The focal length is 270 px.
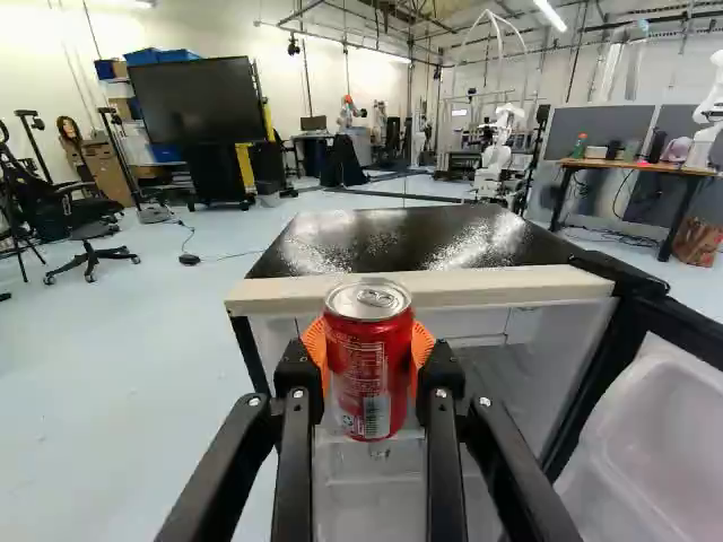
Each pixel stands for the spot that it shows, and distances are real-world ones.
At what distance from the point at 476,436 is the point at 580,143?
11.146ft

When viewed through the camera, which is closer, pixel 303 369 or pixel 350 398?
pixel 303 369

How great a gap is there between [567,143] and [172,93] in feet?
14.946

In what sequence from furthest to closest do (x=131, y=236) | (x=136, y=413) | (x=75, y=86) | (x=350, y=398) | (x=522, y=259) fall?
(x=75, y=86) → (x=131, y=236) → (x=136, y=413) → (x=522, y=259) → (x=350, y=398)

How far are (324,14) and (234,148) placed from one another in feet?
15.213

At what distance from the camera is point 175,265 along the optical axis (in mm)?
2330

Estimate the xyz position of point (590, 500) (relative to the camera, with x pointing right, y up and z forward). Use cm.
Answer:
(25.6, -25.3, 30.8)

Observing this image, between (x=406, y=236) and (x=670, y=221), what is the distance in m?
3.399

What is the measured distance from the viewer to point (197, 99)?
323.1cm

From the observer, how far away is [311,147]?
6.821m

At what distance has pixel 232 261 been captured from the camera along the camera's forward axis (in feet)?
7.809

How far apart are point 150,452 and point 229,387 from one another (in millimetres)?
315

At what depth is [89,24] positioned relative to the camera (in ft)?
12.181

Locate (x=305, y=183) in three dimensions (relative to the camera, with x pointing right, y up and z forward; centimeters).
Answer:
(-152.2, 231.7, 616.7)

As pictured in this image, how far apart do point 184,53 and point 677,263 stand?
5.918 metres

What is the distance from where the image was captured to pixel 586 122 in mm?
2594

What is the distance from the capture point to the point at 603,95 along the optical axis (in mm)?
2920

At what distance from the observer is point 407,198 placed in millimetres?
4448

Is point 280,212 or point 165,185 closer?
point 280,212

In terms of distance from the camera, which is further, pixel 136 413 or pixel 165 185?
pixel 165 185

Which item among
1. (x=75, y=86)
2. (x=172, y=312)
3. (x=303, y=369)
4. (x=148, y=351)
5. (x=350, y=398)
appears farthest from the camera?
(x=75, y=86)

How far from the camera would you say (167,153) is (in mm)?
4382

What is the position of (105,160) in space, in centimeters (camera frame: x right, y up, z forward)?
(-407.9, 190.5, 402.1)
